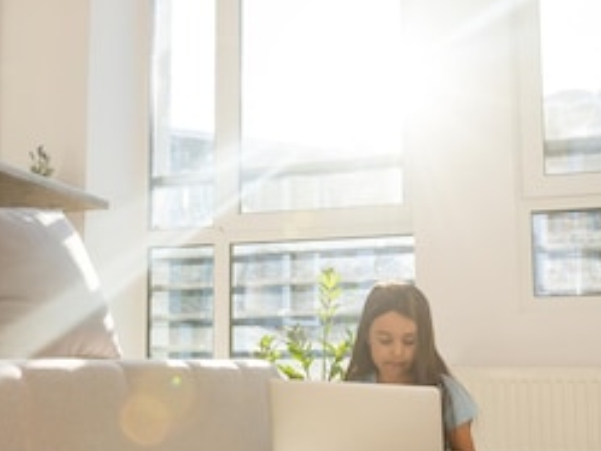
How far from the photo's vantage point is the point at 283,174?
12.7 feet

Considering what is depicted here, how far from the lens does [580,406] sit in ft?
9.53

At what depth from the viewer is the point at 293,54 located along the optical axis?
4.02m

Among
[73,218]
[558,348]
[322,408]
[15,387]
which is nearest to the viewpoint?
[15,387]

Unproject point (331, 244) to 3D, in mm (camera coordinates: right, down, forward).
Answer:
(138, 95, 3759)

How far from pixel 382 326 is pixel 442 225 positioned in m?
1.35

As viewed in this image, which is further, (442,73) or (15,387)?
(442,73)

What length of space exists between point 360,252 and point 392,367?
1733mm

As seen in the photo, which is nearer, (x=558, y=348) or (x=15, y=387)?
(x=15, y=387)

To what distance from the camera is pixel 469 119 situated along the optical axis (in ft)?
10.9

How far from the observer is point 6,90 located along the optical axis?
12.6ft

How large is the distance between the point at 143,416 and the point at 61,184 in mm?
1634

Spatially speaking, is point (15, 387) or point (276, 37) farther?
point (276, 37)

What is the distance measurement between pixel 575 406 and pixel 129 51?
2689 mm

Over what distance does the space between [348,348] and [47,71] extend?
1909mm

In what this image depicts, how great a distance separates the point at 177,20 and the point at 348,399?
3.07 meters

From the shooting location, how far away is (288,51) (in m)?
4.03

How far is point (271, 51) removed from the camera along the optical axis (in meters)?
4.06

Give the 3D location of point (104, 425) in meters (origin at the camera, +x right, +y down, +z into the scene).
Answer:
(-0.44, 0.45, 1.75)

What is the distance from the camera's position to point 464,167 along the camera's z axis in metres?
3.30

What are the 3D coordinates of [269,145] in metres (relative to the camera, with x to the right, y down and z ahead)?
(-0.16, -0.38, 3.94)

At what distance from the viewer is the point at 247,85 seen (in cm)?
406

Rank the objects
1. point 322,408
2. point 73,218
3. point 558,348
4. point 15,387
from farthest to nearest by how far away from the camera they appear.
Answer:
point 73,218 → point 558,348 → point 322,408 → point 15,387
